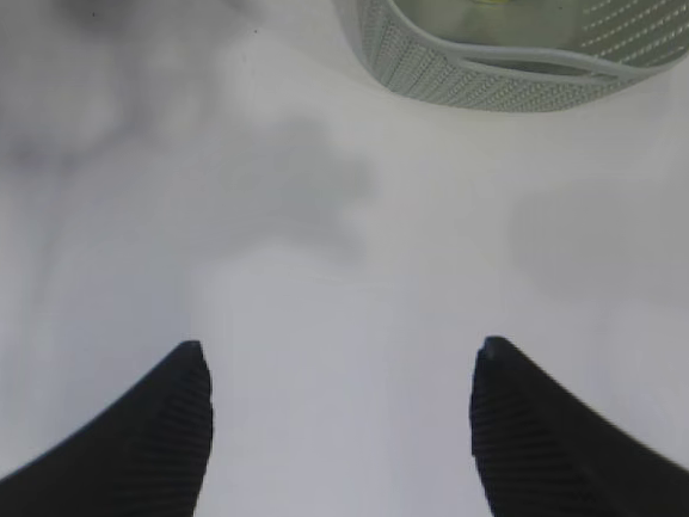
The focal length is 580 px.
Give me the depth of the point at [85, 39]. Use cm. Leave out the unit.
30
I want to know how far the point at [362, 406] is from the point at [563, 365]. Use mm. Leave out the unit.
111
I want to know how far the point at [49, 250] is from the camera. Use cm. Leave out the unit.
29
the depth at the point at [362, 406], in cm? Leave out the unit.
30
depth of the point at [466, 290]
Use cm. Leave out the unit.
32
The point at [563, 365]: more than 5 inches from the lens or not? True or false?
True.
